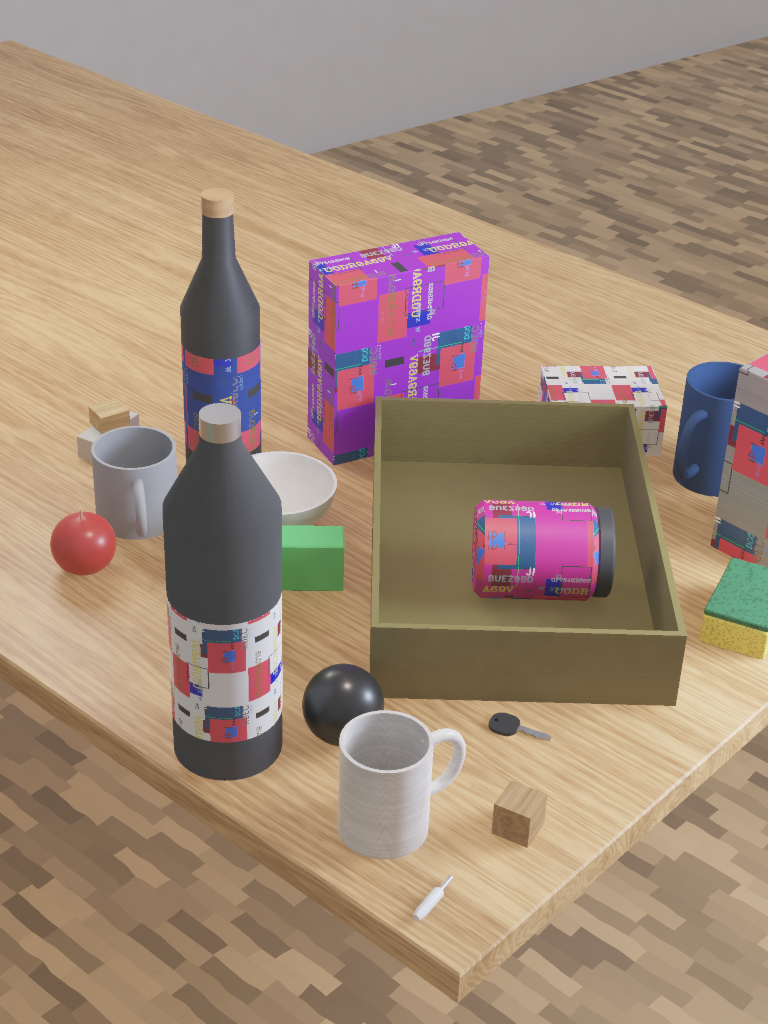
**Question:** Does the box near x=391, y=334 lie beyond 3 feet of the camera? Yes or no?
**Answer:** Yes

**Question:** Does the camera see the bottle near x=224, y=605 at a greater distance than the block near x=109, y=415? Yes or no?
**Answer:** No

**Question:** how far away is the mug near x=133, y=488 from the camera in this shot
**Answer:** 5.2 feet

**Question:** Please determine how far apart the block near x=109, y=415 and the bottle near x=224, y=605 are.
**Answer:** 1.7 feet

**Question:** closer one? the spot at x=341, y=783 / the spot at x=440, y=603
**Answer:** The spot at x=341, y=783

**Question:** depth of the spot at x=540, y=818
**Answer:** 4.3 feet

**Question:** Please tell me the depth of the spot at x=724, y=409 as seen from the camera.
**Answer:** 5.5 feet

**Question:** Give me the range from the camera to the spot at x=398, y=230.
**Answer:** 7.4 feet

